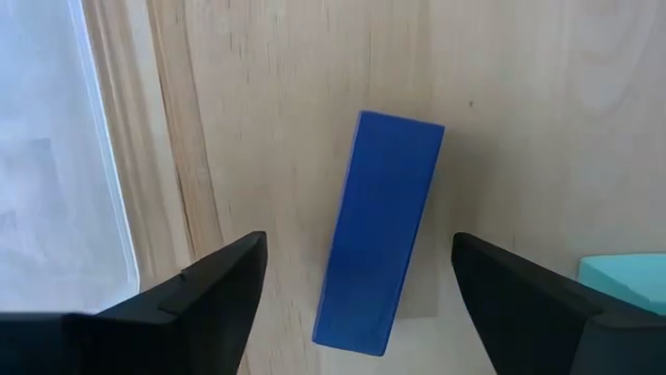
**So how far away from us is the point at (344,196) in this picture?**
about 9.8 centimeters

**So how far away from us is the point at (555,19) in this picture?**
about 10.1 centimeters

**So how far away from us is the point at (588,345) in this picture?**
about 5.9 centimeters

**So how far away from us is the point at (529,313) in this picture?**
about 7.4 centimeters

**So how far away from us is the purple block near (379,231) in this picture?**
about 9.9 centimeters

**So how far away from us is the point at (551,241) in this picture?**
about 11.5 centimeters

